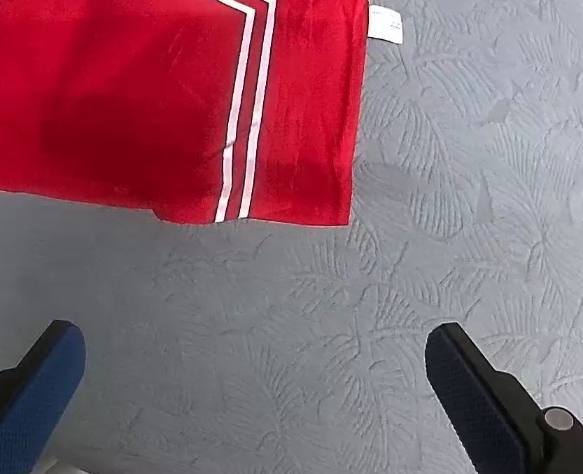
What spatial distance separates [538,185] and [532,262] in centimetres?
5.2

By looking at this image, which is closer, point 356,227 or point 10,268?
point 356,227

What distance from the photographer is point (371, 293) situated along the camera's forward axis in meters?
0.28

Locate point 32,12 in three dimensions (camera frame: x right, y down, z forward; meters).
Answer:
(-0.227, -0.197, 0.296)

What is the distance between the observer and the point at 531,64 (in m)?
0.26

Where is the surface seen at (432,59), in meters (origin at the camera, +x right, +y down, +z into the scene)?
(0.100, -0.120, 0.272)

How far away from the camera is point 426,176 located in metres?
0.27

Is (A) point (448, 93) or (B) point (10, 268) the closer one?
(A) point (448, 93)

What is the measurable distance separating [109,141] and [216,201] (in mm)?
96

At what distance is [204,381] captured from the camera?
30.3 centimetres

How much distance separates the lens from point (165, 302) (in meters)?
0.31

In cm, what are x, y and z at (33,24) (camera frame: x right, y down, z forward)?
(-22.3, -18.4, 29.7)

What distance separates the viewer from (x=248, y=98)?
0.890 ft

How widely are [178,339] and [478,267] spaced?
0.709 ft

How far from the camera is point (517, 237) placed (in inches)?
10.38

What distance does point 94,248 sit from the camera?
32.3 cm

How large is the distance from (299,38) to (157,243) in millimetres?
177

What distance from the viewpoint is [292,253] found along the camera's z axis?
288 millimetres

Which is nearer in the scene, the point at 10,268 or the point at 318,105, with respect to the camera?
the point at 318,105

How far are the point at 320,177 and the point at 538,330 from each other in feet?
0.61

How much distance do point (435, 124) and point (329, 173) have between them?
0.266ft
